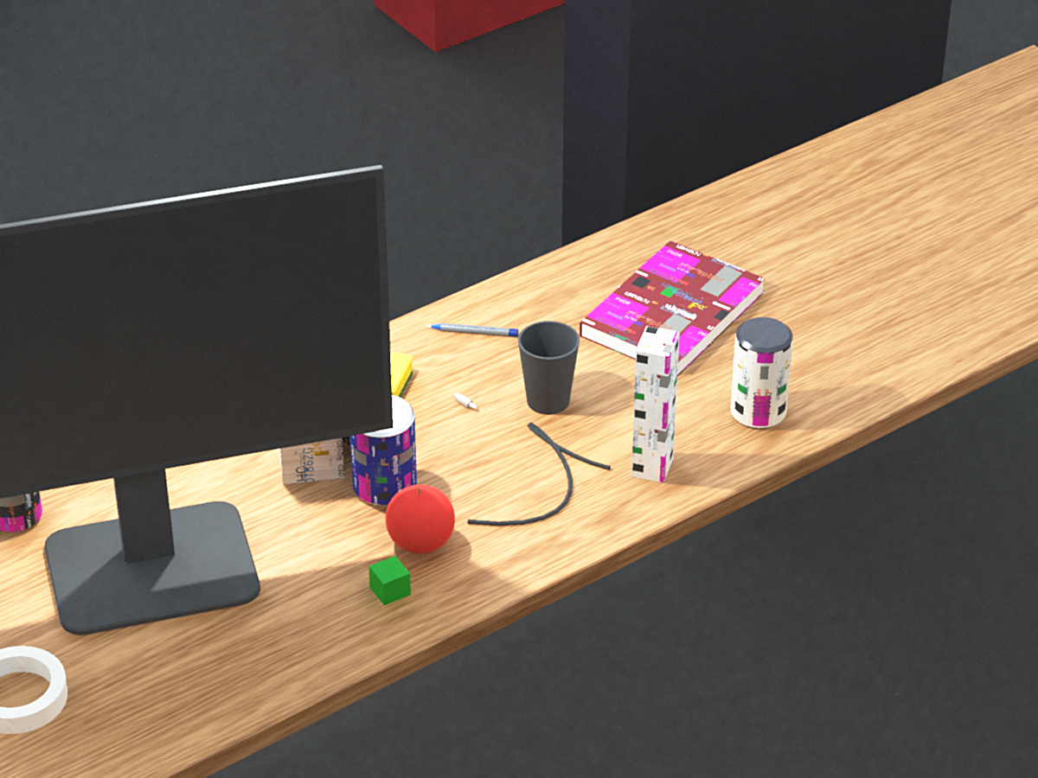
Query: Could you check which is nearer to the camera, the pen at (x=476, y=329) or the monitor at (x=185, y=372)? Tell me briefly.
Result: The monitor is nearer.
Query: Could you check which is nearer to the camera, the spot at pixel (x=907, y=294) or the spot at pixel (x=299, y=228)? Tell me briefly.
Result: The spot at pixel (x=299, y=228) is nearer.
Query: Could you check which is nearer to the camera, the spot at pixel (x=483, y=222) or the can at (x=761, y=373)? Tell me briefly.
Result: The can at (x=761, y=373) is nearer.
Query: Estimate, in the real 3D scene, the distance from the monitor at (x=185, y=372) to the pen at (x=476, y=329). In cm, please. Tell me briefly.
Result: That's roughly 57 cm.
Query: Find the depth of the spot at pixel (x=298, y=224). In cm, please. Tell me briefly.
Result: I'd estimate 272 cm.
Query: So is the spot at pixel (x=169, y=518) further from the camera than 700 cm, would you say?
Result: nope
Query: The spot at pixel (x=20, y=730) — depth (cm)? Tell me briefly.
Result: Around 277 cm.
